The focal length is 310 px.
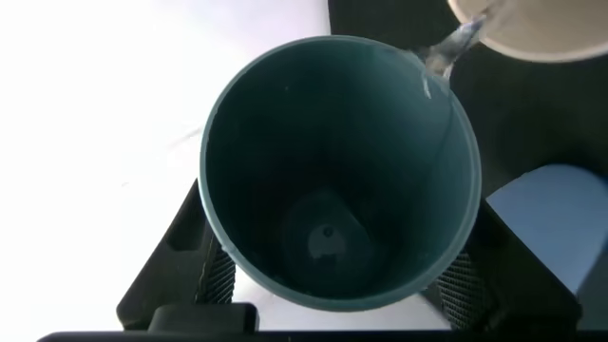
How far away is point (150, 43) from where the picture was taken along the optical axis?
383 mm

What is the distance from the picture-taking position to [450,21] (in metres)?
0.22

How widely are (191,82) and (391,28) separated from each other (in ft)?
0.85

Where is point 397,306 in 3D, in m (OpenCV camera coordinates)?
(0.190, 0.260, 0.582)

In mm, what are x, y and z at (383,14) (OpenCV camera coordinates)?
(77, -141, 277)

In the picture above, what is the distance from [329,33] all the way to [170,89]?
0.22 metres

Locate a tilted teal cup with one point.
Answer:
(337, 171)

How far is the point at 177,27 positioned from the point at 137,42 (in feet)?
0.18

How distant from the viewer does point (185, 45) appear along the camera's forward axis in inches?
15.13

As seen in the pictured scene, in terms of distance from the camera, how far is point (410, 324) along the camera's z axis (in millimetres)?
560

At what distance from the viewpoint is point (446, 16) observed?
0.23m

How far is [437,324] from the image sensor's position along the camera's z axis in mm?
550

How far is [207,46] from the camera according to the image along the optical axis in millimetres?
385

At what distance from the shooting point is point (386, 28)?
28.2 centimetres
